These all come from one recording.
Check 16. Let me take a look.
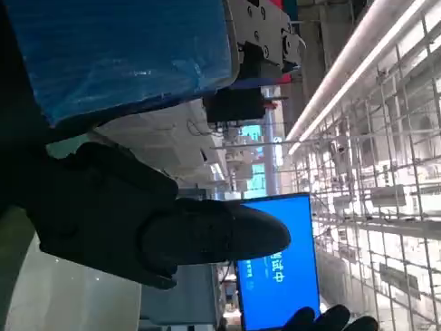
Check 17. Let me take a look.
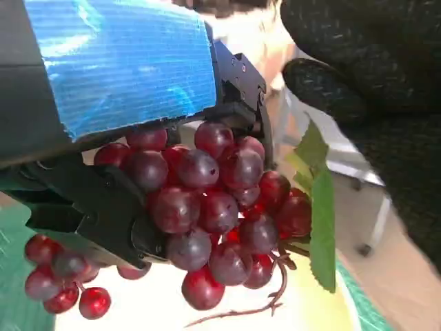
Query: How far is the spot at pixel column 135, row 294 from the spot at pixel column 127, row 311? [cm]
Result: 2 cm
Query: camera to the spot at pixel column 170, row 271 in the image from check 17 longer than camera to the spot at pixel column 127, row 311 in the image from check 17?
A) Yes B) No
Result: A
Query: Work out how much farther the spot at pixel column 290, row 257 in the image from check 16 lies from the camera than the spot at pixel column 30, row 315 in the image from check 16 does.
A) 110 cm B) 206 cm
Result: A
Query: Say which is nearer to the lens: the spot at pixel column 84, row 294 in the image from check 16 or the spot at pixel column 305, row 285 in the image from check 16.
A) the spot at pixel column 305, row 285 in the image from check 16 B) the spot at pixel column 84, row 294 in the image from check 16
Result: B
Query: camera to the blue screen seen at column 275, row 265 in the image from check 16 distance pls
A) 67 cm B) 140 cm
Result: B
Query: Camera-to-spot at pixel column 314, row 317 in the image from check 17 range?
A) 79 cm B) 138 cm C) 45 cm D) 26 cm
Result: D
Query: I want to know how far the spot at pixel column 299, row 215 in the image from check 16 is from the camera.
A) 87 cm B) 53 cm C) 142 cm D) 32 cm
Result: C
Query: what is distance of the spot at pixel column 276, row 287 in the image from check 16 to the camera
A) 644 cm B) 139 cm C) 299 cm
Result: B
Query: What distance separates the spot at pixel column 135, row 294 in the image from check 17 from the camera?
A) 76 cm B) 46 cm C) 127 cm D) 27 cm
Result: D
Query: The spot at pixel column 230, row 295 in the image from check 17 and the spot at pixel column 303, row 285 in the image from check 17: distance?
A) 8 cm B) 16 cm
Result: A
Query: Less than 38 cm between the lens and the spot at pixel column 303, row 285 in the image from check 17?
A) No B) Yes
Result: B
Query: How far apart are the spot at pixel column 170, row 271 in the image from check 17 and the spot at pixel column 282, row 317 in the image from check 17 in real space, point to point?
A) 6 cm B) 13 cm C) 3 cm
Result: B
